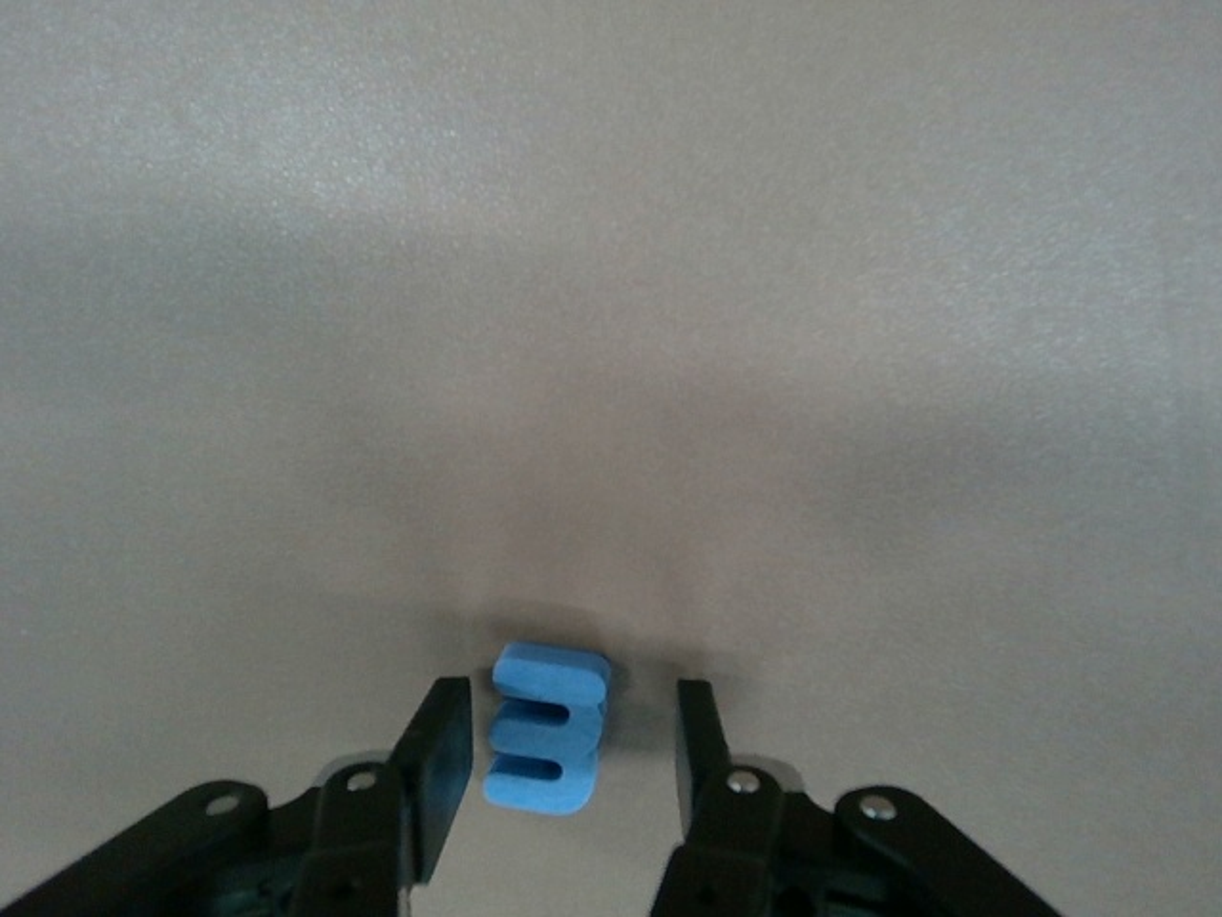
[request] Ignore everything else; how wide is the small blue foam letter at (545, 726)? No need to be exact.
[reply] Just about 2 centimeters.
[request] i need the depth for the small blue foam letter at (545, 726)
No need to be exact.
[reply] It's about 15 centimeters away.
